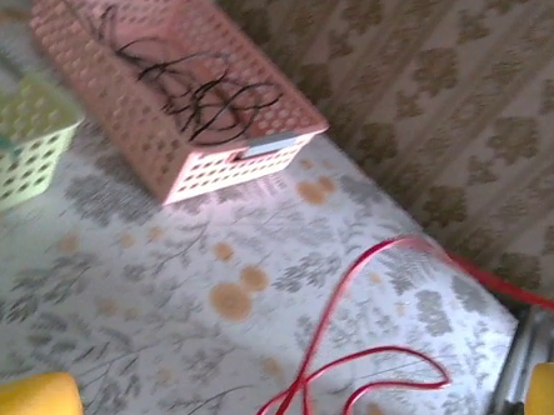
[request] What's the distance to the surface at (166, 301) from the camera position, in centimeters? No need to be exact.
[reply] 40
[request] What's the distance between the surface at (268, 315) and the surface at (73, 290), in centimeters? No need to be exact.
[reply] 17
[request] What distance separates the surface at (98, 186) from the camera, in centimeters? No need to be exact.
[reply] 45
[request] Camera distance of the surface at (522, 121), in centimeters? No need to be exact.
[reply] 63
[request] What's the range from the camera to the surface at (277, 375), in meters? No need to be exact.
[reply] 0.40
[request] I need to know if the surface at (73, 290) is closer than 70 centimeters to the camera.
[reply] yep
